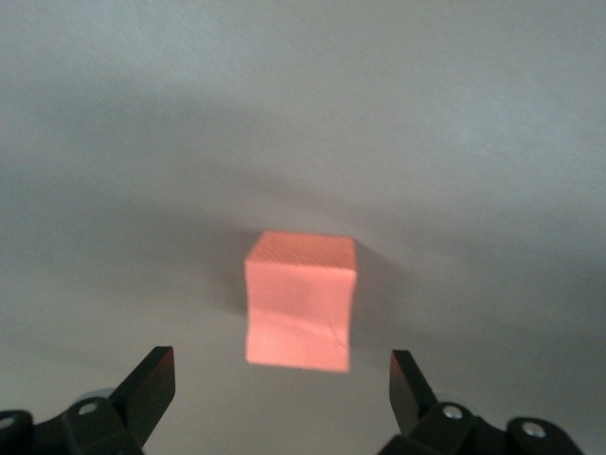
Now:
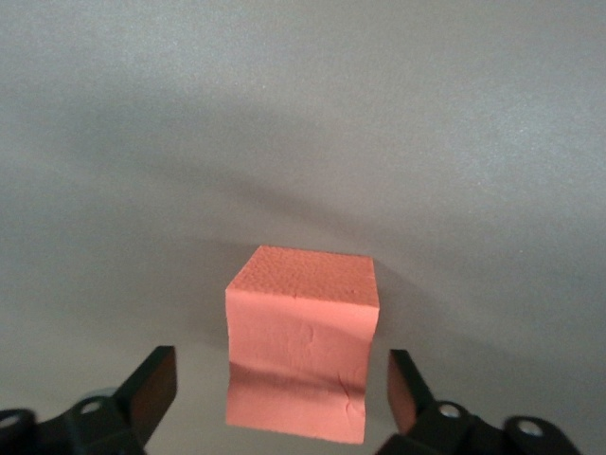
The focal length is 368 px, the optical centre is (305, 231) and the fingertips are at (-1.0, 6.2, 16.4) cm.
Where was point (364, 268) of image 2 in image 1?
[346, 246]
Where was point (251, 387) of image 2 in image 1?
[264, 331]
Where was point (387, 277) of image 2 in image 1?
[365, 252]
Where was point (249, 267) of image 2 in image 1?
[259, 246]
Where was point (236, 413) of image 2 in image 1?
[253, 352]
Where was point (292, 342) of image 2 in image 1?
[294, 297]
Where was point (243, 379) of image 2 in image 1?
[259, 325]
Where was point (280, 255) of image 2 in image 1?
[282, 237]
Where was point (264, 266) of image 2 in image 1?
[270, 245]
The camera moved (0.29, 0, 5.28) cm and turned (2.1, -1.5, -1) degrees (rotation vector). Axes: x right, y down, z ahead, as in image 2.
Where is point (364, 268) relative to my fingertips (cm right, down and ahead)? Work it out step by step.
In image 1: (346, 246)
Lens distortion: small
Without the rotation = (346, 246) rotated by (-2.1, 1.5, 1) degrees = (355, 260)
Parallax in x = 355 - 364 = -9 px, too small to triangulate
Estimated depth ≈ 17.1 cm
Right of the camera = (x - centre x) × depth / focal length = (364 - 305) × 17.1 / 368 = 2.7 cm
Down from the camera = (y - centre y) × depth / focal length = (268 - 231) × 17.1 / 368 = 1.7 cm
From the fingertips = (right, down, depth) - fingertips = (2.7, 1.7, 17.1) - (-1.0, 6.2, 16.4) = (3.7, -4.5, 0.7) cm
Would the fingertips close on that exact spot? no
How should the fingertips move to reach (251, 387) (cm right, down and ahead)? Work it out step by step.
In image 1: (264, 331)
Lens distortion: small
Without the rotation = (264, 331) rotated by (-2.1, 1.5, 1) degrees = (271, 345)
Parallax in y = 345 - 387 = -42 px
Pixels from centre = 345 - 231 = 114 px
Depth = (focal length × move down - pixels from centre × move ahead) / parallax = (368 × 0 - 114 × 5.28) / (-42) = (0 - 601.92) / (-42) = -601.92 / (-42) = 14.3 cm
Right of the camera = (x - centre x) × depth / focal length = (251 - 305) × 14.3 / 368 = -2.1 cm
Down from the camera = (y - centre y) × depth / focal length = (387 - 231) × 14.3 / 368 = 6.1 cm
From the fingertips = (right, down, depth) - fingertips = (-2.1, 6.1, 14.3) - (-1.0, 6.2, 16.4) = (-1.1, -0.1, -2.1) cm
Would the fingertips close on that exact spot? yes
